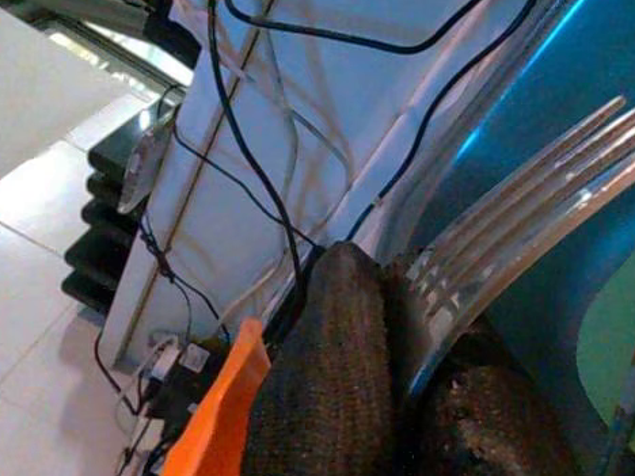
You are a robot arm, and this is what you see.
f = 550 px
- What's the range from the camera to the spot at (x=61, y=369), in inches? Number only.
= 37.9
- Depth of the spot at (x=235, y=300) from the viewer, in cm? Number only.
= 78.2
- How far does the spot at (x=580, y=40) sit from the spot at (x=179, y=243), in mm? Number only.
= 546
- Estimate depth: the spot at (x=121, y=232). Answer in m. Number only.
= 0.845
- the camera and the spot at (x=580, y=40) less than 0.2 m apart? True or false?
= false
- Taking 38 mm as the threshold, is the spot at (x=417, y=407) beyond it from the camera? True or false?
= true
